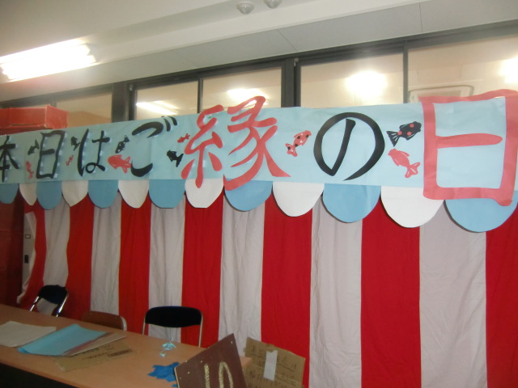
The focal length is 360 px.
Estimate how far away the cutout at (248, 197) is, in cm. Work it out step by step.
Endpoints: (227, 200), (272, 182)
Real size ≈ 37.6 cm
Size in the image = √((272 - 227)² + (200 - 182)²) = 48 px
Depth = focal length × real size / size in the image = 360 × 37.6 / 48 = 282.0 cm
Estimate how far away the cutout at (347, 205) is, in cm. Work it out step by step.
Endpoints: (322, 199), (377, 201)
Real size ≈ 38.9 cm
Size in the image = √((377 - 322)² + (201 - 199)²) = 55 px
Depth = focal length × real size / size in the image = 360 × 38.9 / 55 = 254.6 cm
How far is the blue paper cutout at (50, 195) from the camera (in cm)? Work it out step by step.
Endpoints: (49, 181), (49, 209)
Real size ≈ 29.7 cm
Size in the image = 209 - 181 = 28 px
Depth = focal length × real size / size in the image = 360 × 29.7 / 28 = 381.9 cm
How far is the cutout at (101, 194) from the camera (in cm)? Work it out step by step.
Endpoints: (88, 193), (117, 193)
Real size ≈ 28.0 cm
Size in the image = 117 - 88 = 29 px
Depth = focal length × real size / size in the image = 360 × 28.0 / 29 = 347.6 cm
